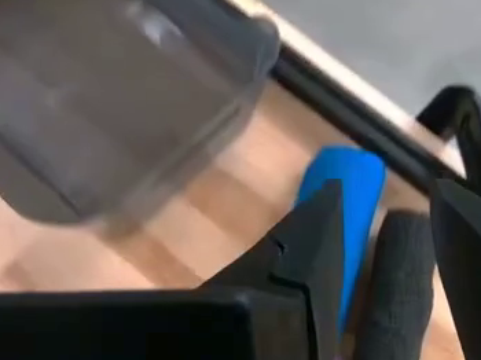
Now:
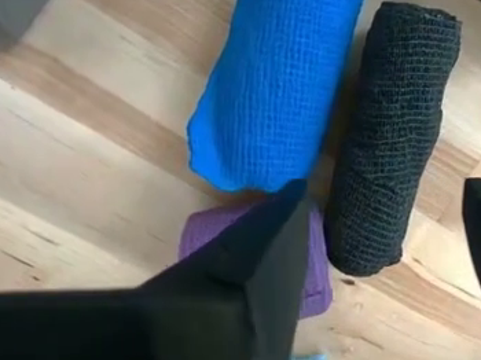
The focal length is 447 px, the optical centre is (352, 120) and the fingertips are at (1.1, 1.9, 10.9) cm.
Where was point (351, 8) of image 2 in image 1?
[369, 212]
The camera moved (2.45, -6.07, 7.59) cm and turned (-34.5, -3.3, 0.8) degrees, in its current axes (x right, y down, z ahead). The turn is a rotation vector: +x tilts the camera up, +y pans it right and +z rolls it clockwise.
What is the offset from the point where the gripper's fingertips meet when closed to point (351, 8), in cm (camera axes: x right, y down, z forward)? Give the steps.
Match in image 1: (369, 212)
Lens distortion: small
Without the rotation = (369, 212) rotated by (34.5, 3.3, -0.8) degrees = (397, -69)
Shift in y = -69 - 8 = -77 px
Pixels from centre = -69 - 120 = -189 px
Depth = (focal length × move down - pixels from centre × move ahead) / shift = (447 × (-6.07) - (-189) × 7.59) / (-77) = (-2713.29 - (-1434.51)) / (-77) = -1278.78 / (-77) = 16.6 cm
Right of the camera = (x - centre x) × depth / focal length = (351 - 352) × 16.6 / 447 = 0.0 cm
Down from the camera = (y - centre y) × depth / focal length = (8 - 120) × 16.6 / 447 = -4.2 cm
From the fingertips = (right, down, depth) - fingertips = (0.0, -4.2, 16.6) - (1.1, 1.9, 10.9) = (-1.1, -6.1, 5.7) cm
Between the fingers? no
